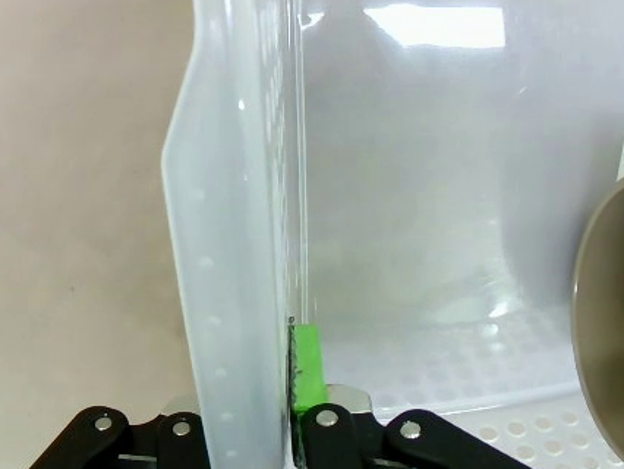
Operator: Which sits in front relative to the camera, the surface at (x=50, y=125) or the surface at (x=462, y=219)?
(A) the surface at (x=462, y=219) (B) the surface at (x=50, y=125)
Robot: (B) the surface at (x=50, y=125)
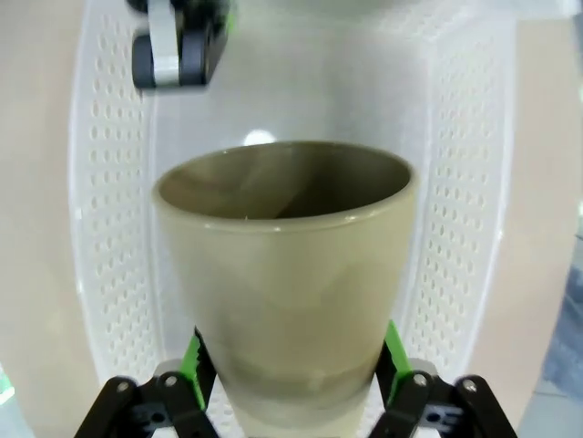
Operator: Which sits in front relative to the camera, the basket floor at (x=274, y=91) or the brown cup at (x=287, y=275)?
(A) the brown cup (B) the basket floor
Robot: (A) the brown cup
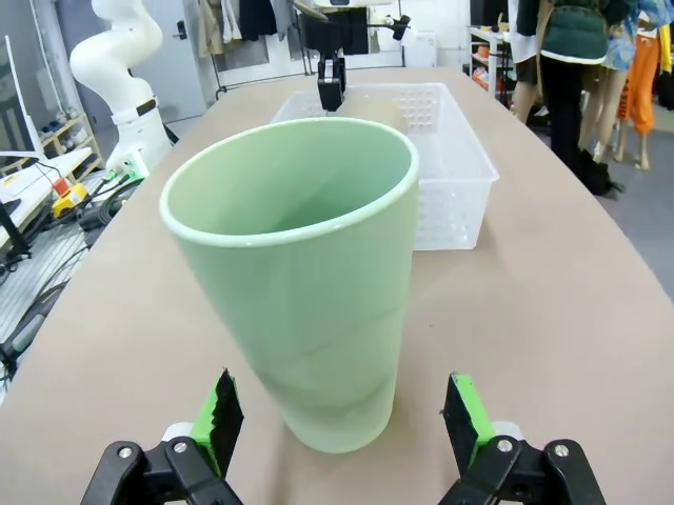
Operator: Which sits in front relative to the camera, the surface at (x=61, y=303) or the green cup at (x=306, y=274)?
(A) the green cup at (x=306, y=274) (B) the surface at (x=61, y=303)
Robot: (A) the green cup at (x=306, y=274)
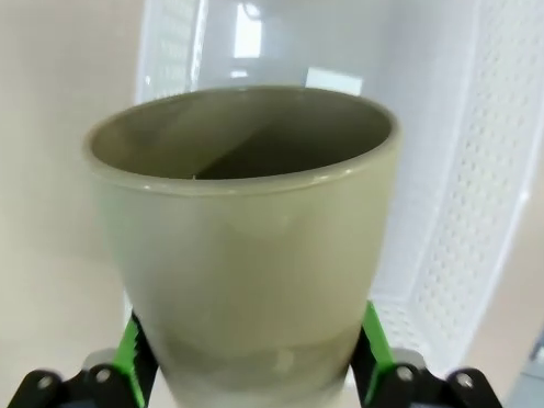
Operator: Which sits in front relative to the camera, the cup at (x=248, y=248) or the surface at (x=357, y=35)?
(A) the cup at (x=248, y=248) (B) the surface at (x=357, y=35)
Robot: (A) the cup at (x=248, y=248)
